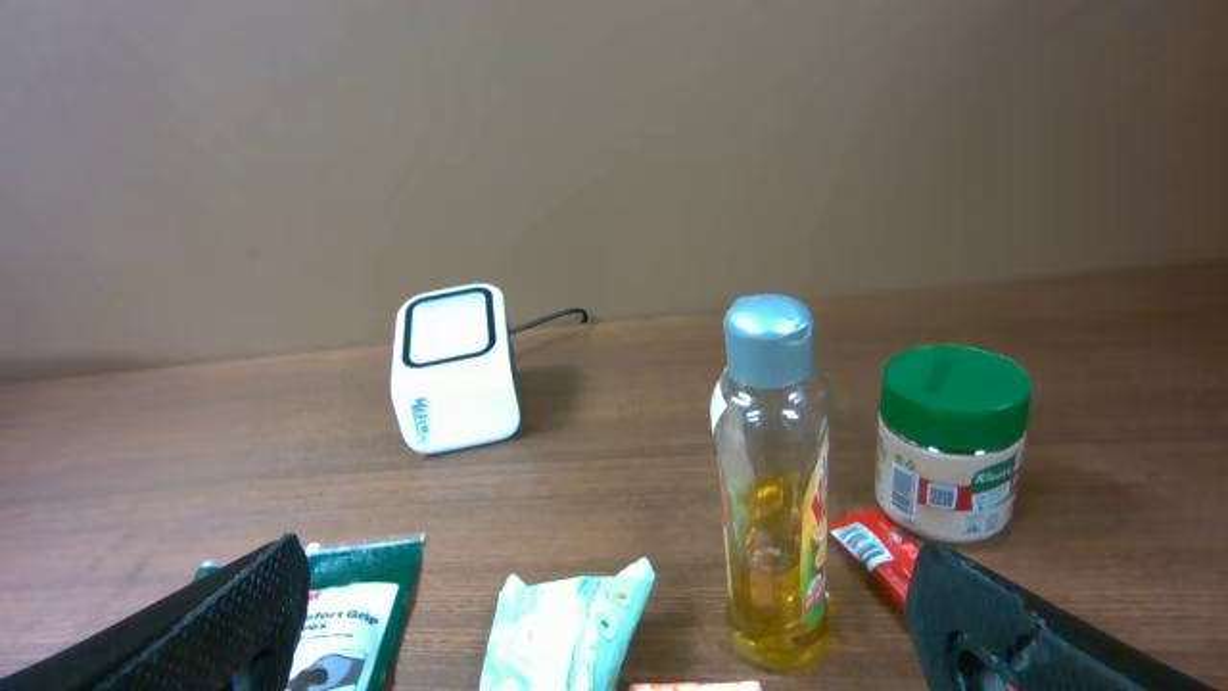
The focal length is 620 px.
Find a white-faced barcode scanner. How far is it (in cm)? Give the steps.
Location: (453, 377)
Opposite edges: (393, 377), (510, 360)
Span in pixels = sqrt((510 - 393)**2 + (377 - 360)**2) = 118 px
Real span ~ 8.7 cm
Distance = focal length * real span / span in pixels = 620 * 8.7 / 118 = 45.7 cm
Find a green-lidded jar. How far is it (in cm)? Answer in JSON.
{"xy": [956, 386], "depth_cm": 29.3}
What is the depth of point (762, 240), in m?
0.590
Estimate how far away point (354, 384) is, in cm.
59.7
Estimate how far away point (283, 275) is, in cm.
65.3
